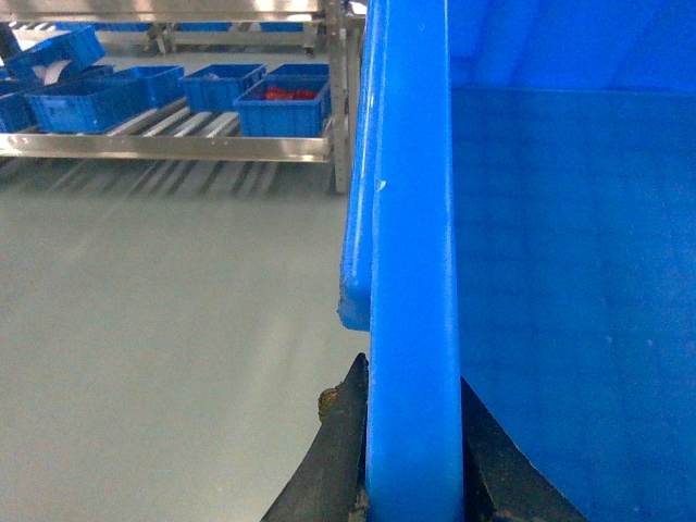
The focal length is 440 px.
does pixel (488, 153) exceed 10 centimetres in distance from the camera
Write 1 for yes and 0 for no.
1
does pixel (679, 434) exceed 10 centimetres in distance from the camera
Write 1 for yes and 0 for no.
1
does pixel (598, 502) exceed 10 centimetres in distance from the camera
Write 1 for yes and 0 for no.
1
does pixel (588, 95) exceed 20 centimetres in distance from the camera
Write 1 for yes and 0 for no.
1
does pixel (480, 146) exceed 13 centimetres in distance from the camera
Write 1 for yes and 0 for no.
1
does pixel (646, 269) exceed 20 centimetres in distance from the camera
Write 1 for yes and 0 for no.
1
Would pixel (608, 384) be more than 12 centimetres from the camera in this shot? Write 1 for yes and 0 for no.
1
